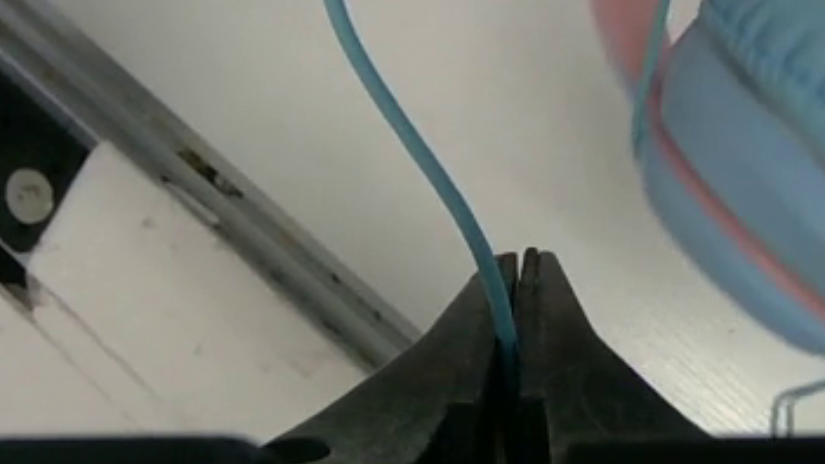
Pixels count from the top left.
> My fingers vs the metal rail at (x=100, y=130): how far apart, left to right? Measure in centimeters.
Left by 22.8 cm.
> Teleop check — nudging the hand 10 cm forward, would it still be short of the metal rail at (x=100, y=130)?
Yes.
